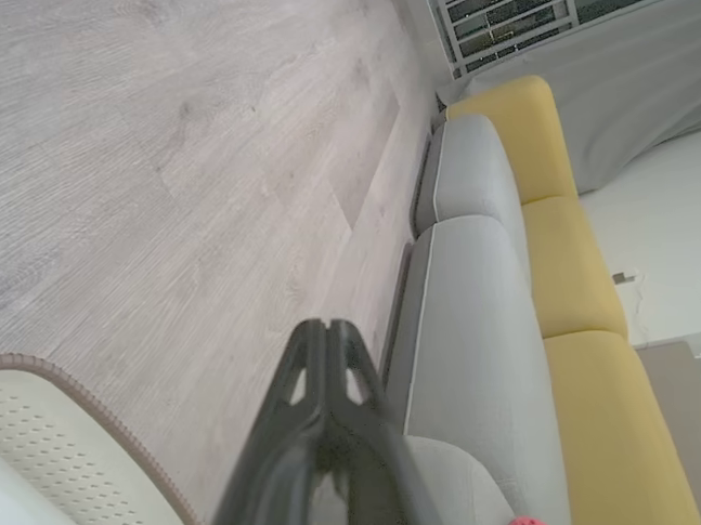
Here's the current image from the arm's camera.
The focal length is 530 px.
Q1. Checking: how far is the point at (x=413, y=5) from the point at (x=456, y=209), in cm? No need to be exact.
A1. Estimated: 231 centimeters.

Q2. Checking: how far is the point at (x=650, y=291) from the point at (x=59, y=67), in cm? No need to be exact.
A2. Estimated: 279 centimeters.

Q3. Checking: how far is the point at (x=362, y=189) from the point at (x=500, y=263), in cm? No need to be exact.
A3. Estimated: 48 centimeters.

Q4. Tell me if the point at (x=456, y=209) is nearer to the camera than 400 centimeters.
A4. yes

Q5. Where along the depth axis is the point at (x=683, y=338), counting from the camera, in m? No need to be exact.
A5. It's 2.35 meters away.

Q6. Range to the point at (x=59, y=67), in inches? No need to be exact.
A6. 26 inches, roughly.

